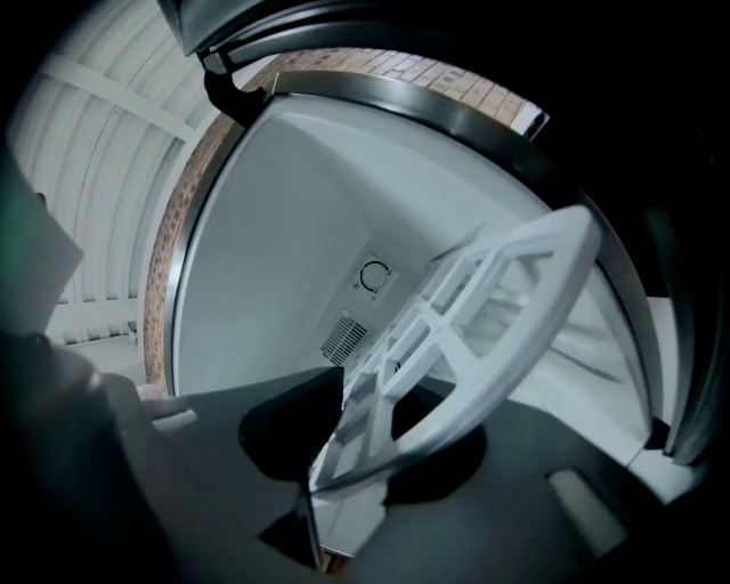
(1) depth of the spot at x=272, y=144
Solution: 6.6 cm
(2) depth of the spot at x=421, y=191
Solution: 6.8 cm
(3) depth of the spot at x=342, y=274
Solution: 26.0 cm
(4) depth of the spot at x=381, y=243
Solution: 24.2 cm
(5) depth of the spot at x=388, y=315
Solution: 25.8 cm
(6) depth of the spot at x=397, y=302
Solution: 25.4 cm
